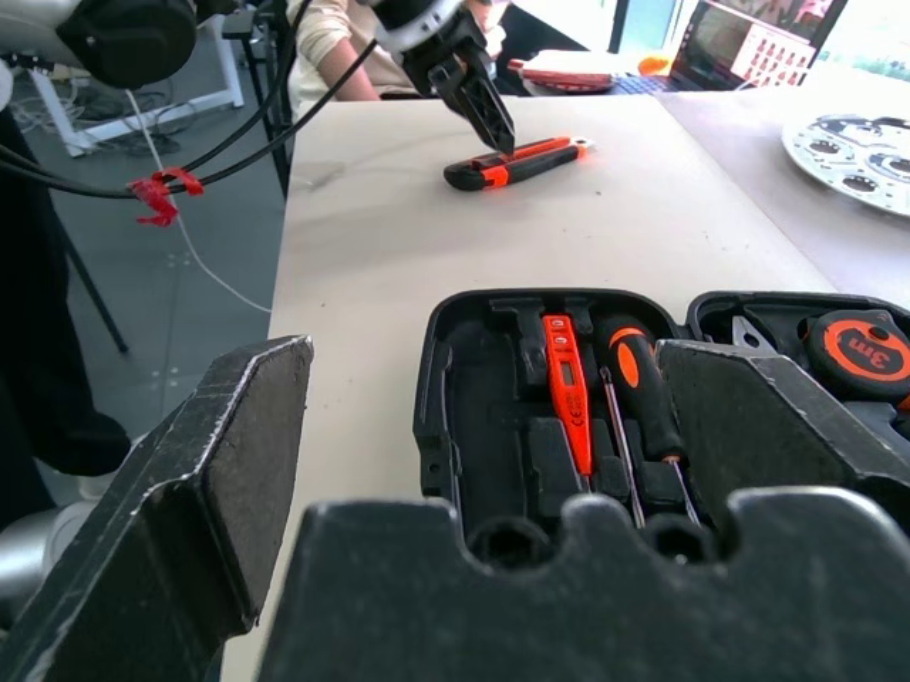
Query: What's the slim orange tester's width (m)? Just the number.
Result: 0.018
